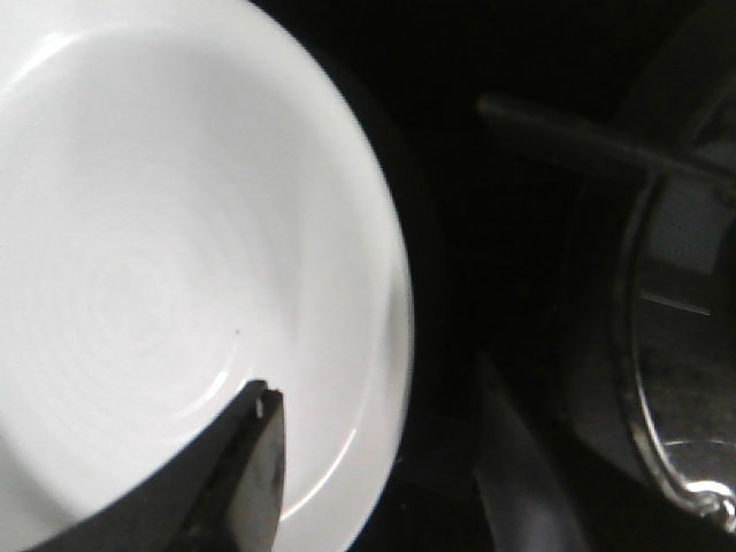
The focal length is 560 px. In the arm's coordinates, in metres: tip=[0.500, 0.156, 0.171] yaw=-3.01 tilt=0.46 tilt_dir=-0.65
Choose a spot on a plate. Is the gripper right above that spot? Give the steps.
Plate: at (200, 232)
Going straight down, the gripper lands at: (405, 393)
Error right in the image ≈ -0.063 m
Error up in the image ≈ 0.041 m
Image right, in the arm's axes = (cos(yaw), sin(yaw)) = (cos(-3.01), sin(-3.01)) = (-0.991, -0.131)
Image up, in the arm's axes = (-sin(yaw), cos(yaw)) = (0.131, -0.991)
Move = error right × image right + error up × image up = -0.063 × (-0.991, -0.131) + 0.041 × (0.131, -0.991) = (0.068, -0.032) m
New position = tip + move = (0.500, 0.156) + (0.068, -0.032) = (0.568, 0.124) m
Length of the move = √(0.068² + (-0.032)²) = 0.075 m
Lined up (within 0.02 m)? 0.075 ≥ 0.02, so no
